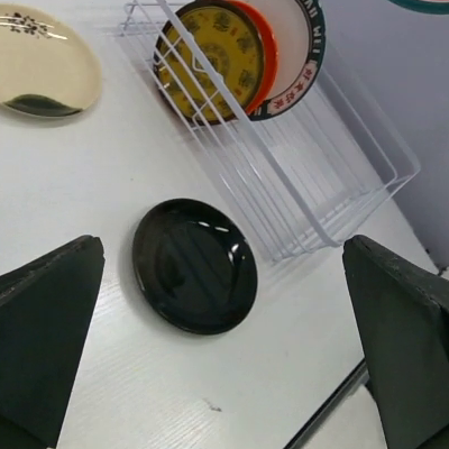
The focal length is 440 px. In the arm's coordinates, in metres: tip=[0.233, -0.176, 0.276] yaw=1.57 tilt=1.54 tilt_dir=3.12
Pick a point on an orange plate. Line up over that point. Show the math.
Orange plate: pixel (263, 26)
Spot straight below the gripper: (31, 389)
Gap right in the picture ≈ 0.123 m
Gap up in the picture ≈ 0.384 m
Picture right, in the arm's axes = (cos(yaw), sin(yaw)) = (cos(1.57), sin(1.57)) = (0.001, 1.000)
Picture up, in the arm's axes = (-sin(yaw), cos(yaw)) = (-1.000, 0.001)
Move = gap right × picture right + gap up × picture up = 0.123 × (0.001, 1.000) + 0.384 × (-1.000, 0.001) = (-0.384, 0.123) m
New position = tip + move = (0.233, -0.176) + (-0.384, 0.123) = (-0.151, -0.053) m
Distance to move = √((-0.384)² + 0.123²) = 0.403 m
Lined up before the move (within 0.02 m)? 0.403 ≥ 0.02, so no
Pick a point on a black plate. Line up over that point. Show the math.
Black plate: pixel (193, 258)
Spot straight below the gripper: (31, 389)
Gap right in the picture ≈ 0.127 m
Gap up in the picture ≈ 0.144 m
Picture right, in the arm's axes = (cos(yaw), sin(yaw)) = (cos(1.57), sin(1.57)) = (0.001, 1.000)
Picture up, in the arm's axes = (-sin(yaw), cos(yaw)) = (-1.000, 0.001)
Move = gap right × picture right + gap up × picture up = 0.127 × (0.001, 1.000) + 0.144 × (-1.000, 0.001) = (-0.144, 0.127) m
New position = tip + move = (0.233, -0.176) + (-0.144, 0.127) = (0.089, -0.049) m
Distance to move = √((-0.144)² + 0.127²) = 0.192 m
Lined up before the move (within 0.02 m)? 0.192 ≥ 0.02, so no
